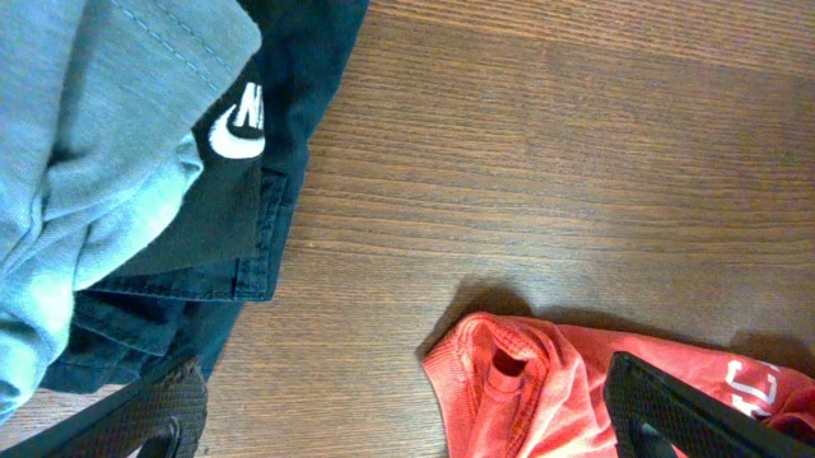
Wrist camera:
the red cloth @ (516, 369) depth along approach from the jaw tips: 76 millimetres.
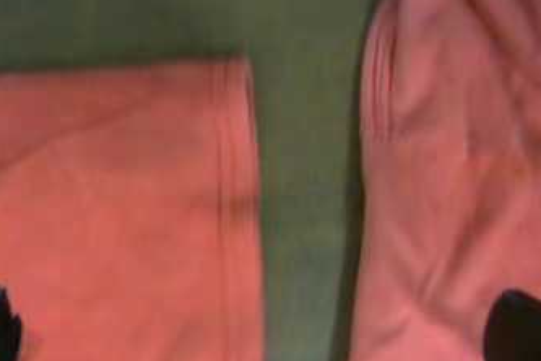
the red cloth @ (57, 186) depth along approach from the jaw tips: 117 millimetres.
